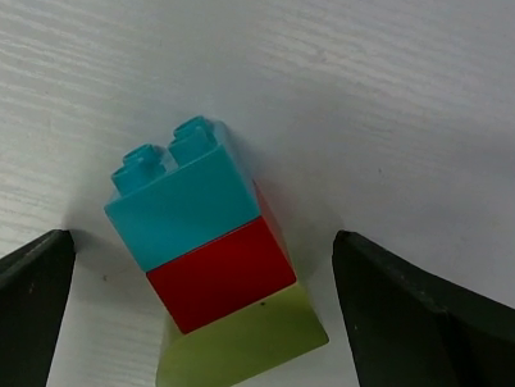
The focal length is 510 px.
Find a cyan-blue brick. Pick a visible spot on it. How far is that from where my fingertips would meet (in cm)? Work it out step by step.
Where the fingertips would meet: pixel (200, 241), depth ~ 14.9 cm
Cyan-blue brick: pixel (183, 195), depth ~ 11.4 cm
Ahead = object depth - fingertip depth = 11.4 - 14.9 = -3.5 cm
Right of the fingertips ~ -0.4 cm
Down from the fingertips ~ -1.5 cm
Total distance = sqrt(ahead**2 + right**2 + down**2) = sqrt((-3.5)**2 + (-0.4)**2 + (-1.5)**2) = 3.8 cm
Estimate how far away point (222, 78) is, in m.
0.14
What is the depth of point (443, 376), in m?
0.08
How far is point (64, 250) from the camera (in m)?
0.14
